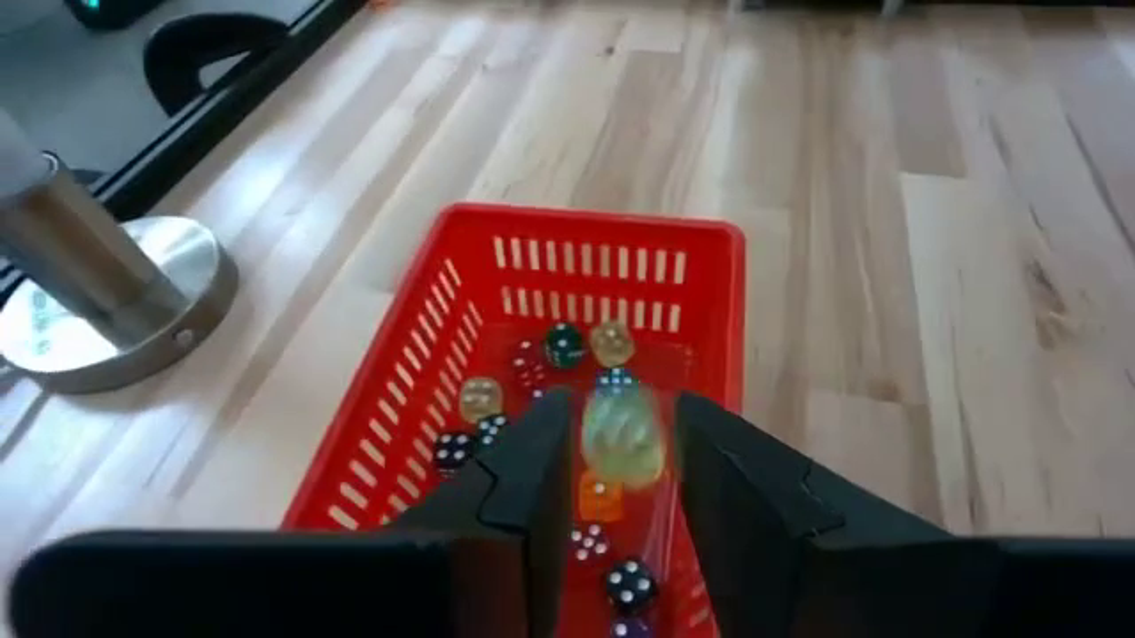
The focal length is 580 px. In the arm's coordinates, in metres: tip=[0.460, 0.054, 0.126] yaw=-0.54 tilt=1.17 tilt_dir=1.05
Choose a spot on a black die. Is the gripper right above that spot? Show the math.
Black die: pixel (632, 587)
Where the gripper would land: (623, 606)
Gap right in the image ≈ 0.003 m
Gap up in the image ≈ 0.005 m
Image right, in the arm's axes = (cos(yaw), sin(yaw)) = (cos(-0.54), sin(-0.54)) = (0.858, -0.514)
Image up, in the arm's axes = (-sin(yaw), cos(yaw)) = (0.514, 0.858)
Move = gap right × image right + gap up × image up = 0.003 × (0.858, -0.514) + 0.005 × (0.514, 0.858) = (0.005, 0.003) m
New position = tip + move = (0.460, 0.054) + (0.005, 0.003) = (0.465, 0.057) m
Length of the move = √(0.005² + 0.003²) = 0.006 m
Lined up (within 0.02 m)? 0.006 < 0.02, so yes
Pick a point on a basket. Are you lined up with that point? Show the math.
Basket: pixel (518, 268)
Where the gripper would land: (623, 606)
Gap right in the image ≈ -0.035 m
Gap up in the image ≈ 0.117 m
Image right, in the arm's axes = (cos(yaw), sin(yaw)) = (cos(-0.54), sin(-0.54)) = (0.858, -0.514)
Image up, in the arm's axes = (-sin(yaw), cos(yaw)) = (0.514, 0.858)
Move = gap right × image right + gap up × image up = -0.035 × (0.858, -0.514) + 0.117 × (0.514, 0.858) = (0.030, 0.118) m
New position = tip + move = (0.460, 0.054) + (0.030, 0.118) = (0.490, 0.172) m
Length of the move = √(0.030² + 0.118²) = 0.122 m
Lined up (within 0.02 m)? 0.122 ≥ 0.02, so no
